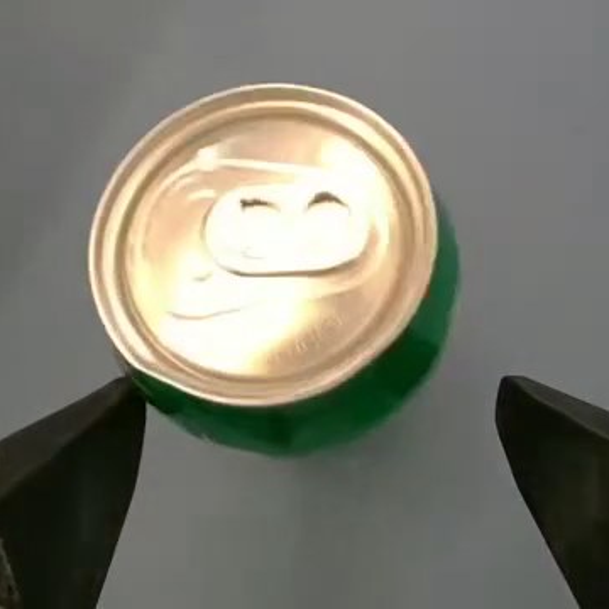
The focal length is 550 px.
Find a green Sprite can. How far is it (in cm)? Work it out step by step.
Location: (276, 252)
Opposite edges: (117, 348), (432, 191)
Span in the image = √((432 - 117)² + (348 - 191)²) = 352 px
Real span ≈ 5.5 cm
Distance from the camera = focal length × real span / span in the image = 550 × 5.5 / 352 = 8.6 cm
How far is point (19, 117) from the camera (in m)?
0.252
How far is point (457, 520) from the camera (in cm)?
17.6
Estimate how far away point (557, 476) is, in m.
0.087
